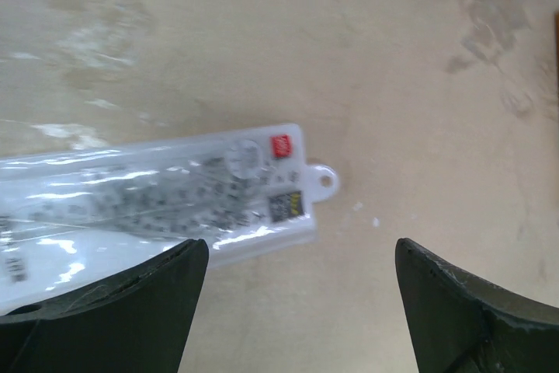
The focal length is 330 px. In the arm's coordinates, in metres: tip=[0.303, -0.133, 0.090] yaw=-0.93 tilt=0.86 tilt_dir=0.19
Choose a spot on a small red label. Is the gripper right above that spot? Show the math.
Small red label: at (281, 141)
Spot straight below the gripper: (253, 220)
Gap right in the image ≈ 0.018 m
Gap up in the image ≈ 0.050 m
Image right, in the arm's axes = (cos(yaw), sin(yaw)) = (cos(-0.93), sin(-0.93)) = (0.598, -0.802)
Image up, in the arm's axes = (-sin(yaw), cos(yaw)) = (0.802, 0.598)
Move = gap right × image right + gap up × image up = 0.018 × (0.598, -0.802) + 0.050 × (0.802, 0.598) = (0.051, 0.015) m
Goal = tip + move = (0.303, -0.133) + (0.051, 0.015) = (0.354, -0.118) m
Length of the move = √(0.051² + 0.015²) = 0.053 m
Lined up (within 0.02 m)? 0.053 ≥ 0.02, so no
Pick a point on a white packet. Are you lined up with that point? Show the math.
White packet: at (88, 209)
Spot straight below the gripper: (253, 220)
Gap right in the image ≈ -0.089 m
Gap up in the image ≈ 0.011 m
Image right, in the arm's axes = (cos(yaw), sin(yaw)) = (cos(-0.93), sin(-0.93)) = (0.598, -0.802)
Image up, in the arm's axes = (-sin(yaw), cos(yaw)) = (0.802, 0.598)
Move = gap right × image right + gap up × image up = -0.089 × (0.598, -0.802) + 0.011 × (0.802, 0.598) = (-0.044, 0.078) m
Goal = tip + move = (0.303, -0.133) + (-0.044, 0.078) = (0.259, -0.055) m
Length of the move = √((-0.044)² + 0.078²) = 0.090 m
Lined up (within 0.02 m)? 0.090 ≥ 0.02, so no
